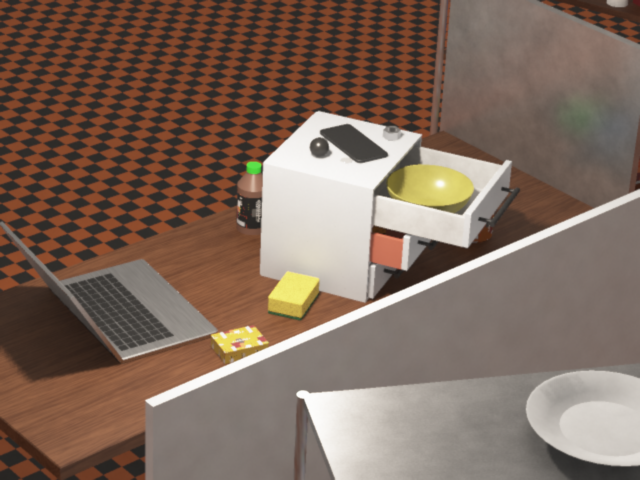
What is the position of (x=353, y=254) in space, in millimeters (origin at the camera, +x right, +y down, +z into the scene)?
(66, 28, 3596)

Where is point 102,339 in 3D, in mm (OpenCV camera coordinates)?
(-398, 182, 3354)

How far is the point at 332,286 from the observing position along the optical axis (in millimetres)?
3651

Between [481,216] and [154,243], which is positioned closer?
[481,216]

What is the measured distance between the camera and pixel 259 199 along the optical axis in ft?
12.51

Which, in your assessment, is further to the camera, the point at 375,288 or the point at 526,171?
the point at 526,171

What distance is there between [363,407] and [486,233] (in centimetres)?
131.6

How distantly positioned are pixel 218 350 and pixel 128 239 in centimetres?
164.2

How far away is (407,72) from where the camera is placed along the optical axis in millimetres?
6083

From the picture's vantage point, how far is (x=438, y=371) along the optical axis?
10.692 ft

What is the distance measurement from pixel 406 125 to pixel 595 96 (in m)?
1.84

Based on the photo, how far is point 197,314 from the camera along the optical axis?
139.65 inches

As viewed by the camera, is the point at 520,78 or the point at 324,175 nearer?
the point at 324,175

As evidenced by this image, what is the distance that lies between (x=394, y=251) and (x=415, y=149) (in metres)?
0.26

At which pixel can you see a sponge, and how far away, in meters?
[293, 296], 3.569 meters

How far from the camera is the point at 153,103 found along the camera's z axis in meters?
5.79

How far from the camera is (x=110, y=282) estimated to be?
363.7 centimetres

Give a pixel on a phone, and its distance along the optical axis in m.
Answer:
(353, 143), 3.660 m

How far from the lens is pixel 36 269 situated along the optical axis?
353.3cm
